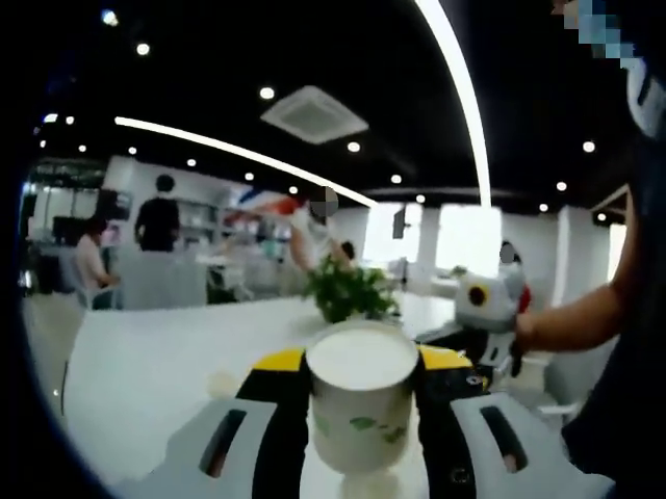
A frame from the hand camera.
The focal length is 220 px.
range to the surface at (504, 322): 19 cm.
viewer distance to the surface at (440, 397): 6 cm.
the surface at (352, 299) camera range: 83 cm.
3D distance between the surface at (477, 333) and the surface at (256, 259): 289 cm.
point-to-point distance the surface at (258, 311)–the surface at (440, 397): 113 cm.
nearer to lens (the surface at (258, 311) / the surface at (256, 259)): The surface at (258, 311).
dist the surface at (352, 299) to the surface at (270, 277): 230 cm.
